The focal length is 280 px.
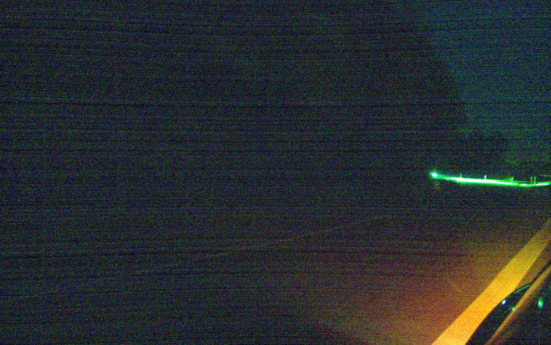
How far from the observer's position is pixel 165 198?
845 centimetres

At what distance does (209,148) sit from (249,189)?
2.09m

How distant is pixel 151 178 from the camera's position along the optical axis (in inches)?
333

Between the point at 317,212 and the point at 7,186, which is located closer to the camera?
the point at 7,186

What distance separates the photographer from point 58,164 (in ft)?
23.4

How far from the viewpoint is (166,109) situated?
11.2 meters

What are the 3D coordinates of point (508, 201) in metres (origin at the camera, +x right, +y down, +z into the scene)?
(12.88, 1.66, 15.49)

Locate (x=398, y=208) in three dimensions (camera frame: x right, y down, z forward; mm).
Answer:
(5299, 1585, 11934)

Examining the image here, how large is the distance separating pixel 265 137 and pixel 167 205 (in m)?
6.55

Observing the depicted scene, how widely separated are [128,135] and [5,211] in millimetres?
2960

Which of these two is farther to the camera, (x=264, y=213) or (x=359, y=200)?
(x=359, y=200)

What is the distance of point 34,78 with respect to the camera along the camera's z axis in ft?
20.7

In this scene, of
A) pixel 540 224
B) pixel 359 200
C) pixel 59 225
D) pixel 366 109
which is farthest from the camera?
pixel 366 109

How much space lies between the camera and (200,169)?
9462 millimetres

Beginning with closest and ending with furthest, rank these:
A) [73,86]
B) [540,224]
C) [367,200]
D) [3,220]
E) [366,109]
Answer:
[3,220], [73,86], [540,224], [367,200], [366,109]

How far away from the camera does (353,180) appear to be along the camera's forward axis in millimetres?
16482

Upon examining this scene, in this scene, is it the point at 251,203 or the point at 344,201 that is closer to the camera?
the point at 251,203

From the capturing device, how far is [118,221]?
6.63 m

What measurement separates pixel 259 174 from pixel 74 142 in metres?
6.19

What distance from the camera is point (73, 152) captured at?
7111 millimetres

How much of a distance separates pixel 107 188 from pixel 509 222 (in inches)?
461

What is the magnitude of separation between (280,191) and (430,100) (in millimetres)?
21950

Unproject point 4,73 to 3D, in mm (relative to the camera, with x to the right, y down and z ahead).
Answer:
(-5676, -1961, 6054)
